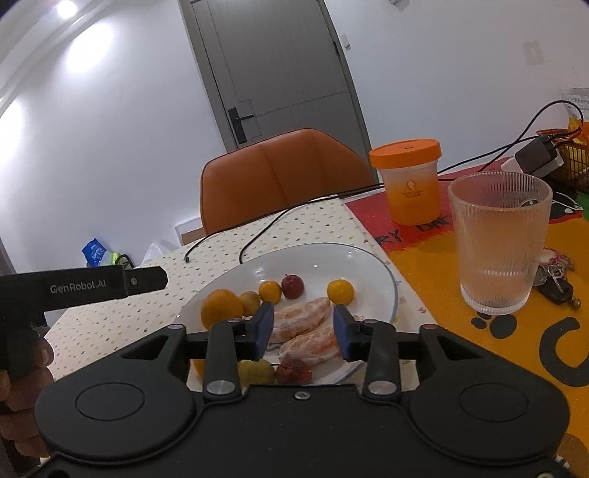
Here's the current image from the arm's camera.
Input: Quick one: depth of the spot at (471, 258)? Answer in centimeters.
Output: About 17.6 cm
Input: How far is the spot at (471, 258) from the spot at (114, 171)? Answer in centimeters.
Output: About 199.6 cm
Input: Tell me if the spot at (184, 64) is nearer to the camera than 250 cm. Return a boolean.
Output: True
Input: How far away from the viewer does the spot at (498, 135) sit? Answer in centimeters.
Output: About 58.0 cm
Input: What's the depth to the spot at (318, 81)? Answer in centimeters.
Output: About 147.9 cm
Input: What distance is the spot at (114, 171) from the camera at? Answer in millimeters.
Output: About 1505 mm
